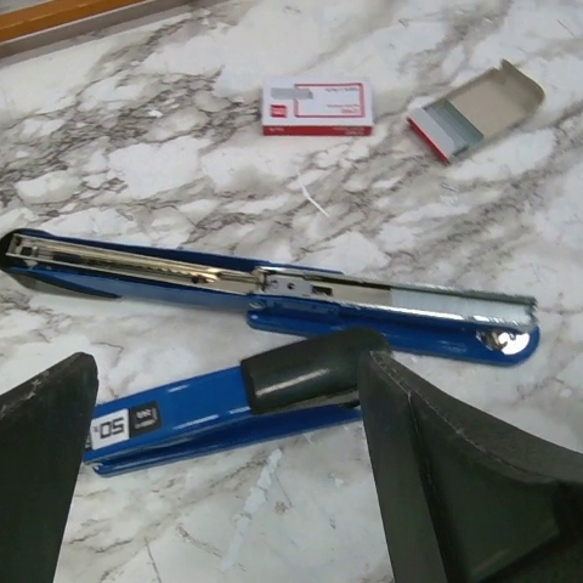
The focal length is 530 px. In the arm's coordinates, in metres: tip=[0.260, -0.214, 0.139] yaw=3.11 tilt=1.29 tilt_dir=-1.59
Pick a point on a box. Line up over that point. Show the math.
Box: pixel (312, 106)
Where the gripper would land: (240, 419)
Offset right in the image ≈ 0.042 m
Offset up in the image ≈ 0.198 m
Image right, in the arm's axes = (cos(yaw), sin(yaw)) = (cos(3.11), sin(3.11)) = (-1.000, 0.032)
Image up, in the arm's axes = (-sin(yaw), cos(yaw)) = (-0.032, -1.000)
Move = offset right · image right + offset up · image up = 0.042 · (-1.000, 0.032) + 0.198 · (-0.032, -1.000) = (-0.048, -0.197) m
New position = tip + move = (0.260, -0.214) + (-0.048, -0.197) = (0.212, -0.411) m
Distance to move = √((-0.048)² + (-0.197)²) = 0.203 m
Lined up to begin with (within 0.02 m)? 0.203 ≥ 0.02, so no
